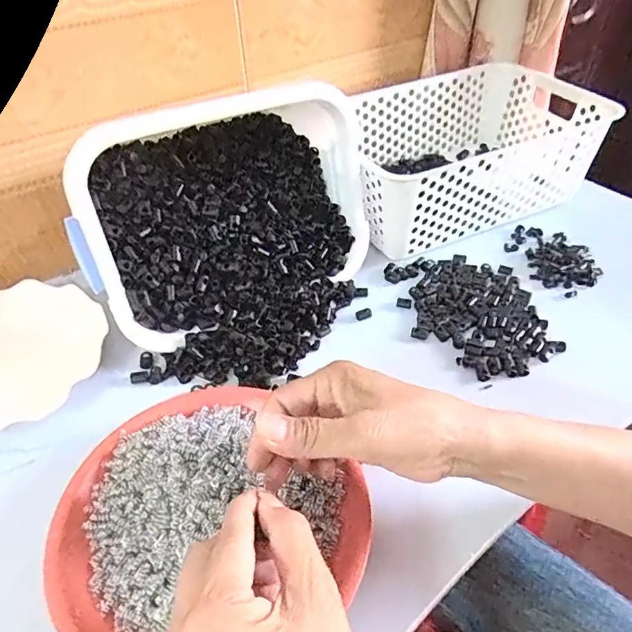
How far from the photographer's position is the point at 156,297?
1.404ft

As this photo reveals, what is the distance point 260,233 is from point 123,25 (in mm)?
218

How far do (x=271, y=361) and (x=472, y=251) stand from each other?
26.2 centimetres

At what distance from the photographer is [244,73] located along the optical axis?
536 mm

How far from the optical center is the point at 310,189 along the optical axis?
492 mm

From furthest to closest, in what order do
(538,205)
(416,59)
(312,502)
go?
1. (416,59)
2. (538,205)
3. (312,502)

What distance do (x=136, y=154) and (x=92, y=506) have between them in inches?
11.71

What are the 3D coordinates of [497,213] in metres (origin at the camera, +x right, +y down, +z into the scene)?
(0.203, -0.115, 0.549)

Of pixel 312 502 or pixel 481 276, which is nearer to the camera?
pixel 312 502

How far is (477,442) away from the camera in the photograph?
26.7 centimetres

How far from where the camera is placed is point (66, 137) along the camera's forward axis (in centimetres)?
45.9

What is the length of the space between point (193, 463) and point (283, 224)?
0.802 feet

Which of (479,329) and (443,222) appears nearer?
(479,329)

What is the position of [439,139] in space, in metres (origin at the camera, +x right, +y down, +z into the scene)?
(0.169, -0.241, 0.669)

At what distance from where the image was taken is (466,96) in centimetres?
64.7

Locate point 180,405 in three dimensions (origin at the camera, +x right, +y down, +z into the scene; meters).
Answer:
(-0.105, 0.069, 0.379)

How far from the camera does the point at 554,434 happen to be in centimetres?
28.1

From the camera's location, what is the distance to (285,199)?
478 mm

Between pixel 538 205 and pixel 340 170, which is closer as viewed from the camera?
pixel 340 170

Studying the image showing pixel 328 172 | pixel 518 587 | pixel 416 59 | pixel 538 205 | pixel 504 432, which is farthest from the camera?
pixel 416 59

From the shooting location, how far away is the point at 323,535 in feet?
1.031

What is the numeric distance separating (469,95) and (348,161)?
11.34 inches

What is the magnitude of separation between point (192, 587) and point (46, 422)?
243mm
